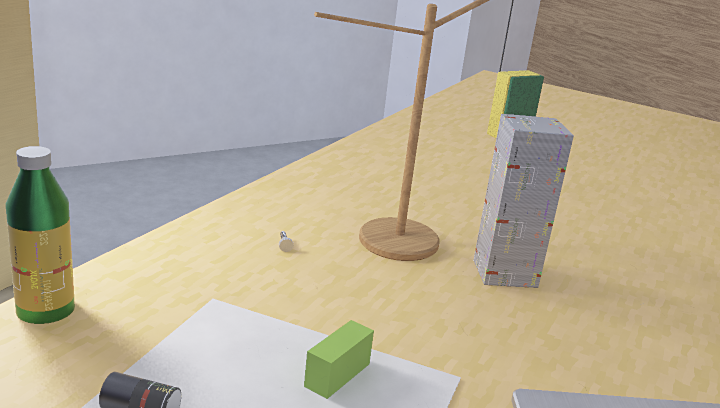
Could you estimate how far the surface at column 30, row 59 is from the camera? 2089 mm
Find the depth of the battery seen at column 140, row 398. 631 mm
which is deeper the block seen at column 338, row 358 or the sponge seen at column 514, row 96 the sponge
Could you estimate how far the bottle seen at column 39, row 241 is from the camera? 728 mm
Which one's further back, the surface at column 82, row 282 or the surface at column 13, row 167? the surface at column 13, row 167
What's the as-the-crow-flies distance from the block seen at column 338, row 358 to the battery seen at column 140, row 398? 178 mm
